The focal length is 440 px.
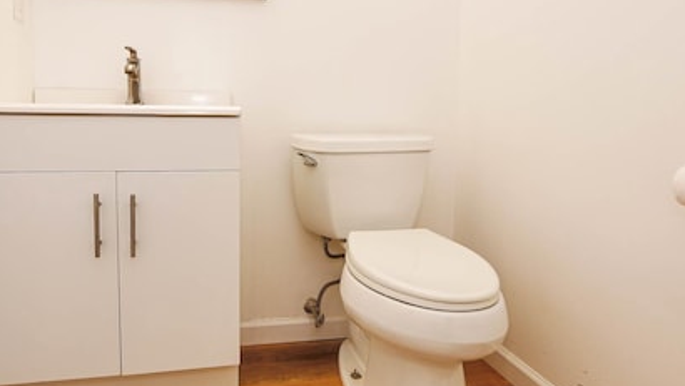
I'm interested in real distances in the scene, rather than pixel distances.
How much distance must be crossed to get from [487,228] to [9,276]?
4.46 feet

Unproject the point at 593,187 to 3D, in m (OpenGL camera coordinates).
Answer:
(0.58, 0.02, -1.12)

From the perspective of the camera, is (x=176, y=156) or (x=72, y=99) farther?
(x=72, y=99)

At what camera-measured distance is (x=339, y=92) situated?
1.49 metres

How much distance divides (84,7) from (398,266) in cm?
119

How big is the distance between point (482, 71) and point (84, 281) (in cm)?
134

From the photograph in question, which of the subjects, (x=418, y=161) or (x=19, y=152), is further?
(x=418, y=161)

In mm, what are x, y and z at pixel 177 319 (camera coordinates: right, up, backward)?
(-418, -317, -1087)

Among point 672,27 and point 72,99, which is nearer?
point 672,27

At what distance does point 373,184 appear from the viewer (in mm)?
1313

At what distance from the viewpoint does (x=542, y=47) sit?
1.25 m

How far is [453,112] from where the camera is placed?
64.7 inches

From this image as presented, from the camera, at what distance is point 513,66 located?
1.36 metres

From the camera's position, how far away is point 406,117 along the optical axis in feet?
5.20

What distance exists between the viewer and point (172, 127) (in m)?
1.01

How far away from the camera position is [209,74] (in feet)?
4.47

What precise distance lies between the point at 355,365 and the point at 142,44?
1.19m

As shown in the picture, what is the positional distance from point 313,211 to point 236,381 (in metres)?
0.52

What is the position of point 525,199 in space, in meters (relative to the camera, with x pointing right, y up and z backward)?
(0.51, -0.01, -1.34)

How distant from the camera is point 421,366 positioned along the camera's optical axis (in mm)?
1040

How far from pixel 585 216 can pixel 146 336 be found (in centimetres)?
111
